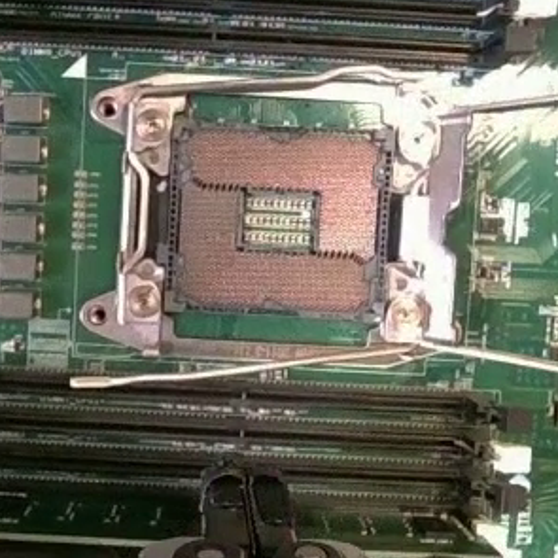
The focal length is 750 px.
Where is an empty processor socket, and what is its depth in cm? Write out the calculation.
Position in the image: (277, 214)
Opposite edges: (176, 216), (384, 227)
Size in the image = √((384 - 176)² + (227 - 216)²) = 208 px
True size ≈ 5.6 cm
Distance = focal length × true size / size in the image = 750 × 5.6 / 208 = 20.2 cm
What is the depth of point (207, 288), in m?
0.20
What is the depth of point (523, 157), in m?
0.20
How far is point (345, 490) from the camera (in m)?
0.20
